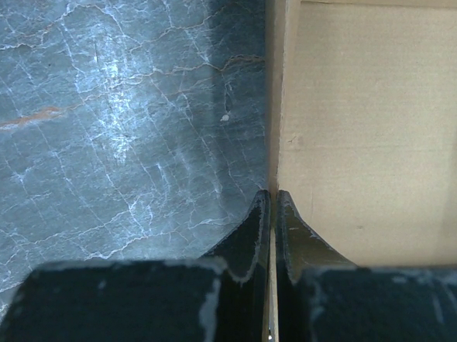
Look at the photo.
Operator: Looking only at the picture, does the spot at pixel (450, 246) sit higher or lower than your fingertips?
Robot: Lower
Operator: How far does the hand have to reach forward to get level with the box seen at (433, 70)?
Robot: Approximately 0.083 m
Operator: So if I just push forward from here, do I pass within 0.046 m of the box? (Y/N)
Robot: N
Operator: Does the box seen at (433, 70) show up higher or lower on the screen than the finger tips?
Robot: Higher
